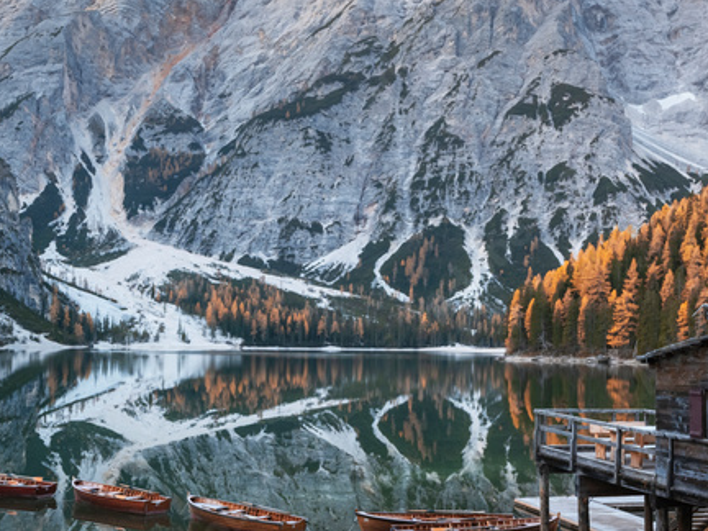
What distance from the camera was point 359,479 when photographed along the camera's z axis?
5545 centimetres

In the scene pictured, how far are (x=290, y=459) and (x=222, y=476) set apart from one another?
718 cm

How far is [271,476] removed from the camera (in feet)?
186

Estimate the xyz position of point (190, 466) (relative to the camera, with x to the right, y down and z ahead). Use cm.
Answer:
(-1032, 1270, 6054)

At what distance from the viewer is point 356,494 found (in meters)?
50.8

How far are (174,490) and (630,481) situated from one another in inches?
1205

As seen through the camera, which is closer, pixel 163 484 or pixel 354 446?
pixel 163 484

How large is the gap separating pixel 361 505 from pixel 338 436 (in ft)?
92.5

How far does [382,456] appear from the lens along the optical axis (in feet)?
212

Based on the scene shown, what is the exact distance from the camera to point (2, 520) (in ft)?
140

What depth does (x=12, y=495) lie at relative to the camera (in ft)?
152

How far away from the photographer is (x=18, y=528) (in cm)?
4098

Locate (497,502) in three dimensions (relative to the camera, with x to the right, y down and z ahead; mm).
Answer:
(7078, 11773, 47821)

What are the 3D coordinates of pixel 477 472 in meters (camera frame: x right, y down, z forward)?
(7.28, 12.30, 57.04)

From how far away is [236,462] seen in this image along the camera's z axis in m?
62.0

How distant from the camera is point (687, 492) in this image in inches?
976

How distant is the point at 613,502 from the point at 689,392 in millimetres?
22149

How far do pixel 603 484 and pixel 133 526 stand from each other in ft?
69.5

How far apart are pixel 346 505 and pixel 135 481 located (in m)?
13.9
